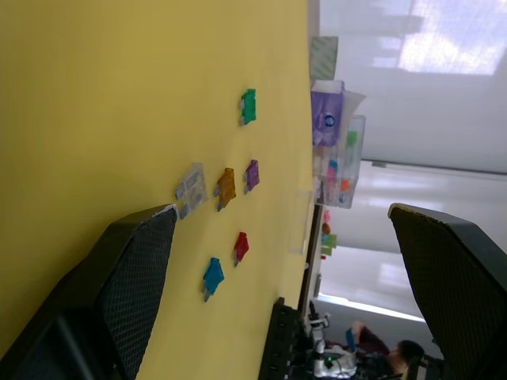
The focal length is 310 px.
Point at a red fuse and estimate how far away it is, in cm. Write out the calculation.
Position in the image: (242, 247)
Edges: (239, 262), (244, 233)
Apparent span = sqrt((244 - 239)**2 + (262 - 233)**2) = 29 px
Real span ~ 1.9 cm
Depth = focal length * real span / apparent span = 310 * 1.9 / 29 = 20.3 cm
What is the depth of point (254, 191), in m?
0.223
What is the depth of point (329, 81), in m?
0.601
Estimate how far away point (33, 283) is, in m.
0.062
